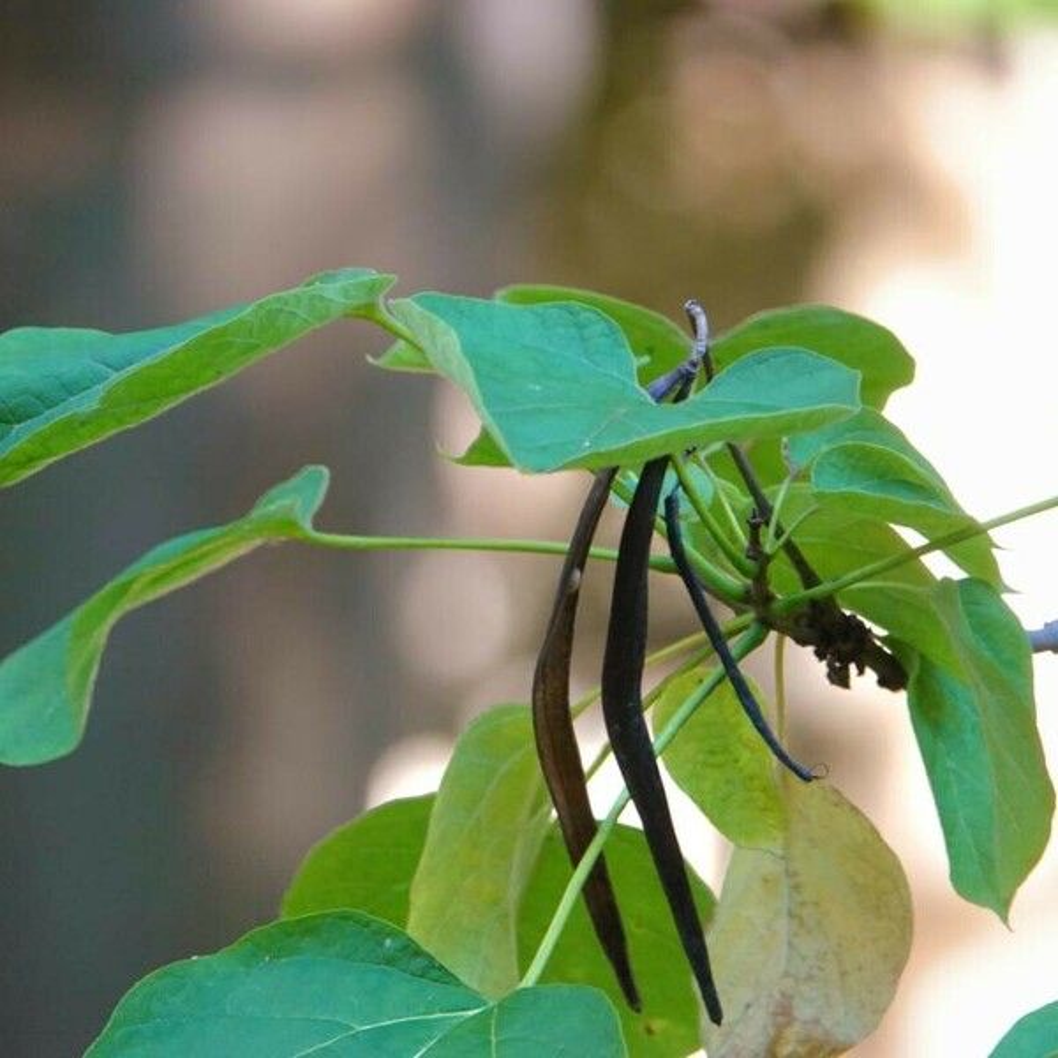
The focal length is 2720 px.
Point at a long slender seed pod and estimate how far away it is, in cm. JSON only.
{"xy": [559, 715], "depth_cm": 96.4}
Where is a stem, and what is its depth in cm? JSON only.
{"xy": [468, 543], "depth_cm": 107.8}
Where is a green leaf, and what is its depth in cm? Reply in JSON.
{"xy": [341, 1002], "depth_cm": 90.2}
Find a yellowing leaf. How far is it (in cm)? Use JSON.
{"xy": [482, 850], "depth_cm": 110.4}
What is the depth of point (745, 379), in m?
0.858
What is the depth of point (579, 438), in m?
0.807
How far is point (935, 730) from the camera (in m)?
1.036
